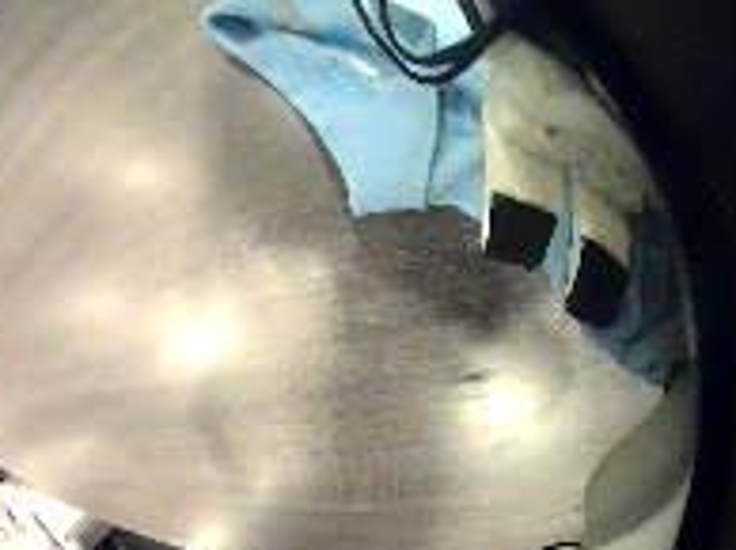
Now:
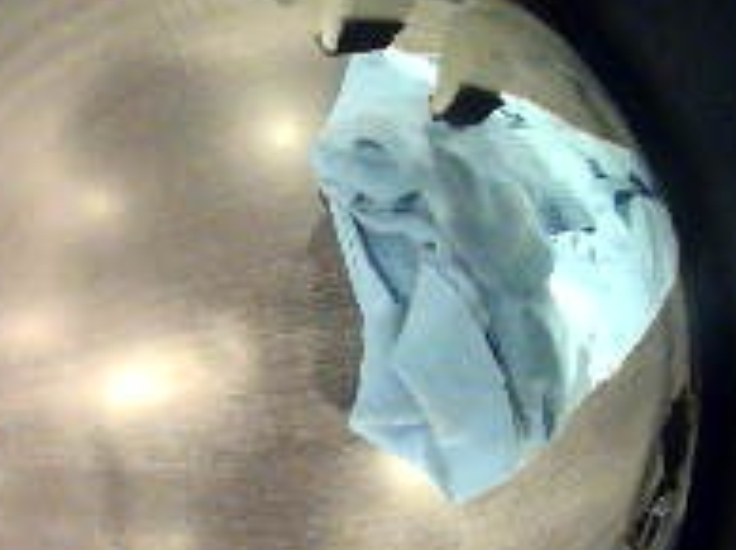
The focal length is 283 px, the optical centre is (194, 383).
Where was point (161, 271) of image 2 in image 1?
[224, 213]
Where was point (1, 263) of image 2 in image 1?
[78, 234]
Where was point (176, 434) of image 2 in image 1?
[254, 353]
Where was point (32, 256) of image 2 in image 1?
[106, 222]
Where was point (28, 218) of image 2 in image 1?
[96, 191]
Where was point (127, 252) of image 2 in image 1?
[192, 203]
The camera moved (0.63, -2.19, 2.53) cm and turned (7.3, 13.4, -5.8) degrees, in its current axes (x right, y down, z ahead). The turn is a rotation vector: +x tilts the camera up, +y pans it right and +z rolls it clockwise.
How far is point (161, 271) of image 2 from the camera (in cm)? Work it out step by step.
Match in image 1: (224, 213)
Lens distortion: too large to triangulate
Estimated depth ≈ 13.2 cm
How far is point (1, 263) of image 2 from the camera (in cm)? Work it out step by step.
Match in image 1: (78, 234)
Lens distortion: too large to triangulate
Estimated depth ≈ 16.5 cm
